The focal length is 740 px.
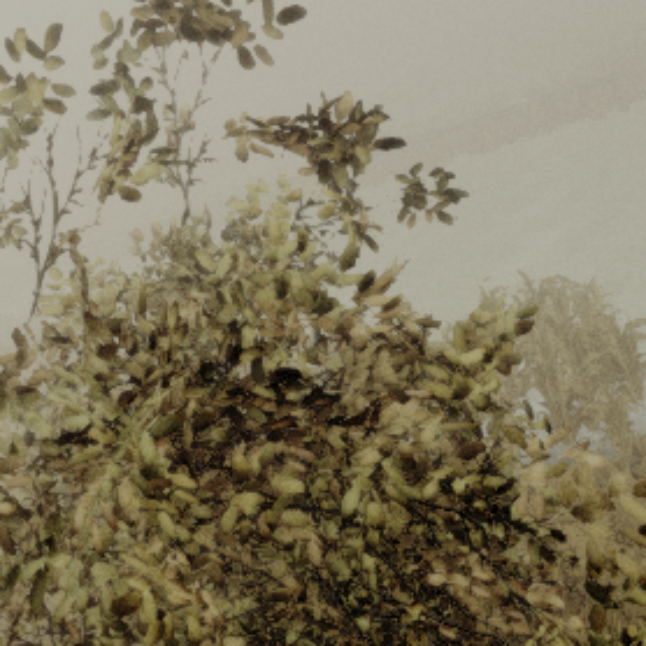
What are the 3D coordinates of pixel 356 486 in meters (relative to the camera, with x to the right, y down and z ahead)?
(0.11, 0.65, 3.02)

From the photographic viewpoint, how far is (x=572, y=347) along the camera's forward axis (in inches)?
520

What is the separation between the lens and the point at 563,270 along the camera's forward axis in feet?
70.3

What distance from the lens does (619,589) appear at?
9.03m

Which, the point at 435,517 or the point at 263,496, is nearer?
the point at 263,496

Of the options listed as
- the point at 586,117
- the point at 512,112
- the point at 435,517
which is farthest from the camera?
the point at 512,112

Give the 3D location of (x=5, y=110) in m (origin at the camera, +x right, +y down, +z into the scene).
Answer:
(-1.87, -1.25, 4.10)

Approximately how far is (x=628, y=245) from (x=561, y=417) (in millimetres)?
10704

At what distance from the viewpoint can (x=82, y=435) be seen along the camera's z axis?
10.8ft

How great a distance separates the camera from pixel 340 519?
420 centimetres

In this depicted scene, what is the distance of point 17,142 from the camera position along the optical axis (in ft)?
12.3

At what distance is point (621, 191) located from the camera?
2640 centimetres

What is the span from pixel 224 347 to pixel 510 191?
95.2ft

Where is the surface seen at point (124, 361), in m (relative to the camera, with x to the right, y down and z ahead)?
(-0.86, 0.16, 3.09)

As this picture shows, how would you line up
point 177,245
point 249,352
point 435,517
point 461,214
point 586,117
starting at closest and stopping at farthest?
1. point 249,352
2. point 435,517
3. point 177,245
4. point 461,214
5. point 586,117

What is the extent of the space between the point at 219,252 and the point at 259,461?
2.20 meters

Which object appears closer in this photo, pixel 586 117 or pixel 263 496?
pixel 263 496

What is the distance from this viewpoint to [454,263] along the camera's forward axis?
25.0m

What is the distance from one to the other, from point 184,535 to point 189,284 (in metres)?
2.29

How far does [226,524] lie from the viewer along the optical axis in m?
3.58

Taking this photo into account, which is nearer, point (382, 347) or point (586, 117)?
point (382, 347)
